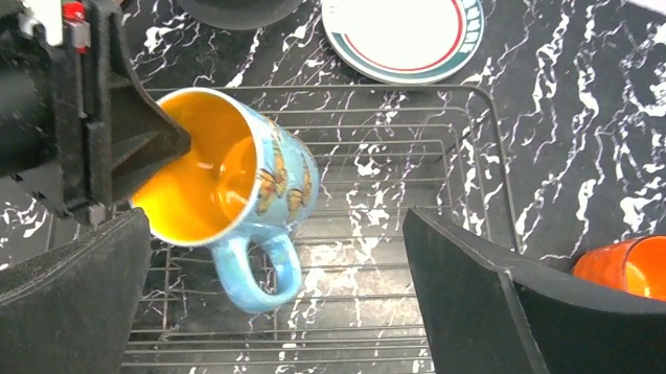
(1) If the robot shifts sideways to the camera's right, does it go away from or toward the mug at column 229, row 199?
Solution: away from
(2) After spinning the image a full circle, would the mug lie right or left of centre?
Solution: left
